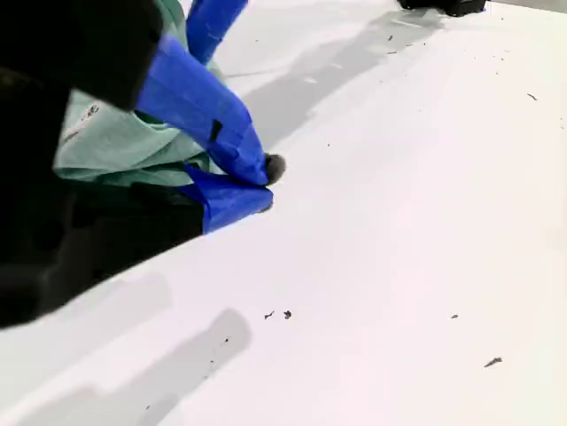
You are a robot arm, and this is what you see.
For this image, determine the depth of the spot at (402, 325). I need it in mm. Tell me briefly.

I'd say 140 millimeters.

What's the distance to the spot at (337, 364) from the camera position? I need it in mm. Tell me briefly.

Estimated at 129 millimeters.

Could you figure out which of the spot at (26, 364) and the spot at (328, 92) is farther away? Tell me briefly.

The spot at (328, 92) is farther.

Can you tell how far the spot at (349, 240) is from the camera? I need it in mm. Tell me briefly.

That's 171 millimeters.

If I'm looking through this camera, how far away is the spot at (260, 320)? I need it in mm. Tell me briefly.

Its depth is about 139 millimeters.

If you measured straight from the spot at (328, 92) to the spot at (337, 364) with a ruler, what would you get? I need it in mm. Tell me briefly.

About 207 millimeters apart.

What's the distance to the spot at (119, 385) from the camera position? I need it in mm. Tell me briefly.

Depth: 121 millimeters.

